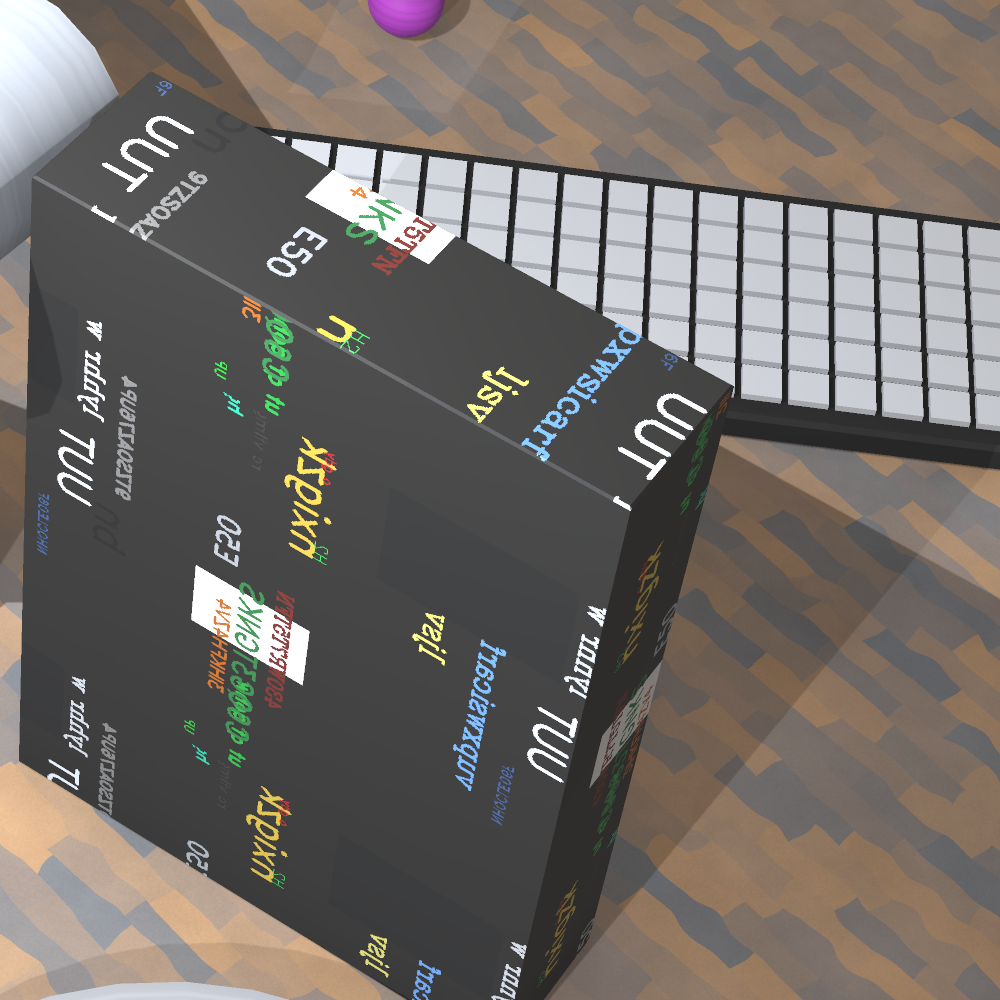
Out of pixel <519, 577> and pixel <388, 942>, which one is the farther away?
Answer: pixel <388, 942>
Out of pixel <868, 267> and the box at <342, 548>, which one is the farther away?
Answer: pixel <868, 267>
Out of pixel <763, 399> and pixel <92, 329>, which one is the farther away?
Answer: pixel <763, 399>
